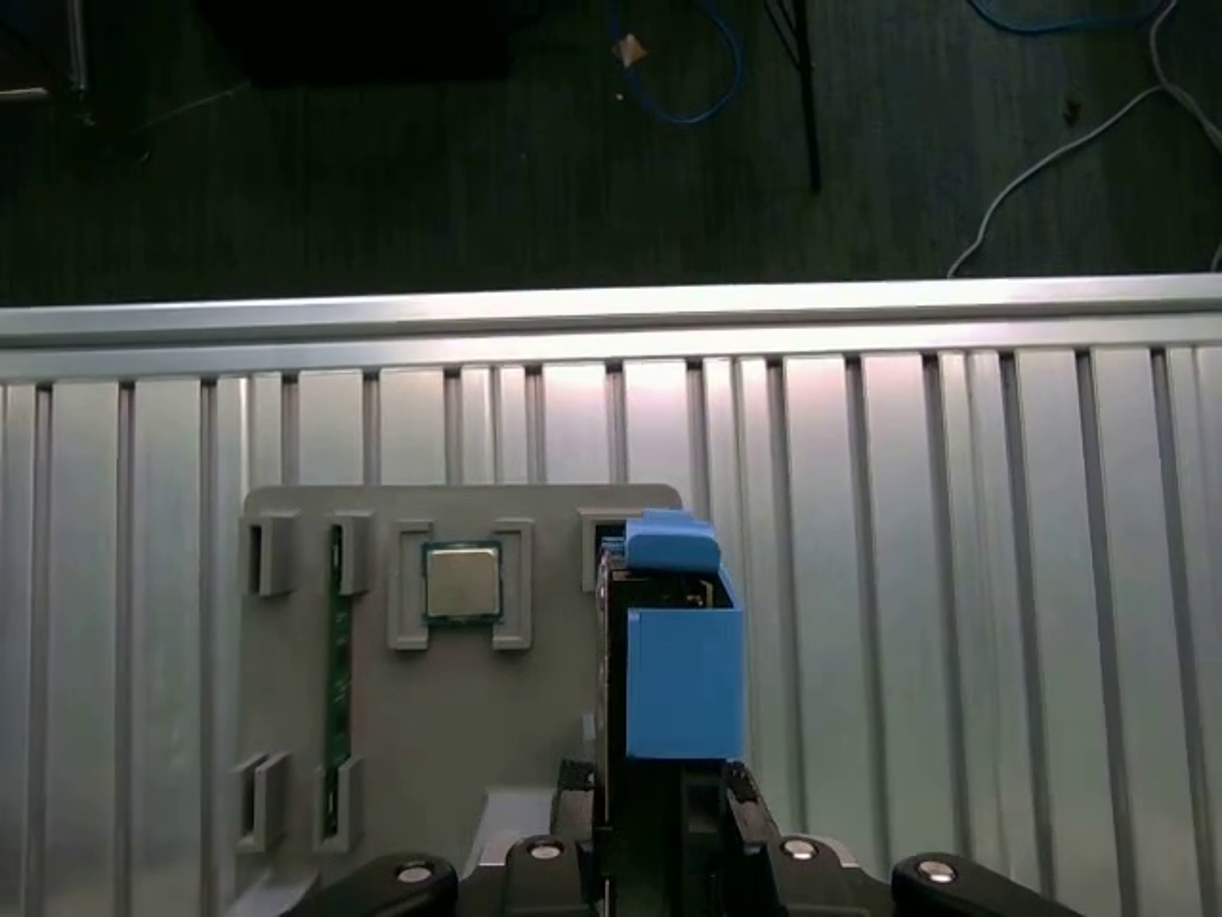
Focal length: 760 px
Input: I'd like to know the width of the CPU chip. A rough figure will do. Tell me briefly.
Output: Something like 3 cm.
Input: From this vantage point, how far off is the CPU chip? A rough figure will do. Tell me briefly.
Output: Close to 34 cm.
